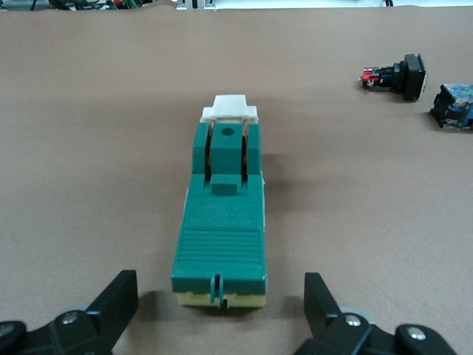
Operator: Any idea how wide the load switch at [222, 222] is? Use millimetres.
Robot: roughly 44 mm
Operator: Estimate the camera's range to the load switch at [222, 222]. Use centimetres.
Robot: About 15.0 cm from the camera.
